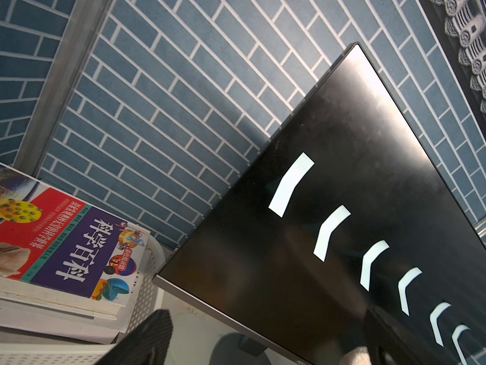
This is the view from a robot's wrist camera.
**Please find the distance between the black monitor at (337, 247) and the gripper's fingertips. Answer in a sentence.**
The gap from the gripper tips to the black monitor at (337, 247) is around 22.4 centimeters.

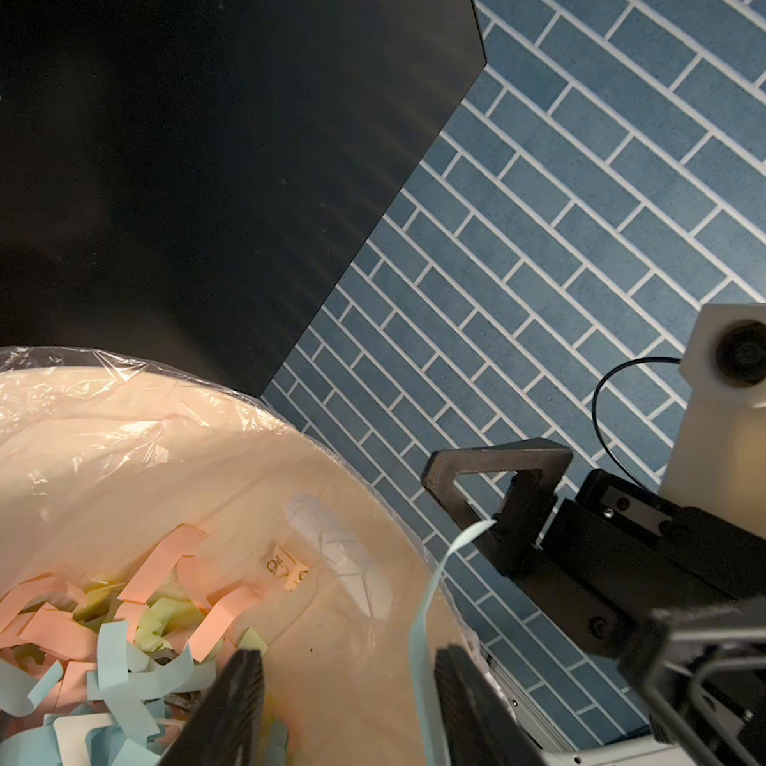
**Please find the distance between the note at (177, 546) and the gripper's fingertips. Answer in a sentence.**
The gap from the gripper tips to the note at (177, 546) is around 19.1 centimeters.

